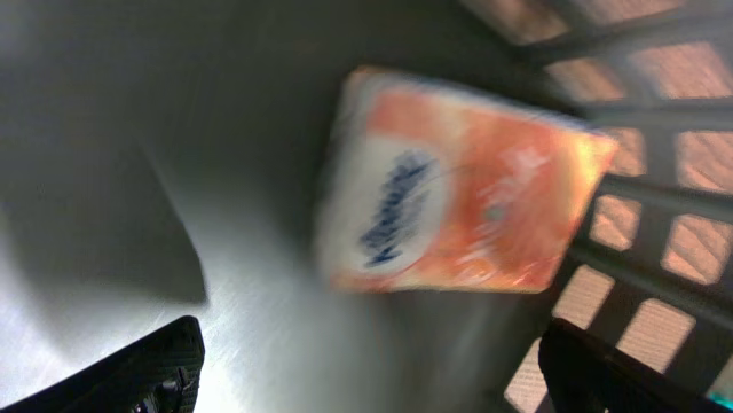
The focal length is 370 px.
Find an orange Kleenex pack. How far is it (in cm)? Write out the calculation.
Location: (464, 173)
Endpoints: (444, 288), (484, 93)
Apparent size = sqrt((484 - 444)^2 + (288 - 93)^2) = 199 px
Real size ≈ 5.3 cm
Distance = focal length * real size / apparent size = 370 * 5.3 / 199 = 9.9 cm
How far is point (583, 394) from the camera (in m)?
0.080
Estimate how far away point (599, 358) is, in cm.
7.2
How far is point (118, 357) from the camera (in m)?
0.073
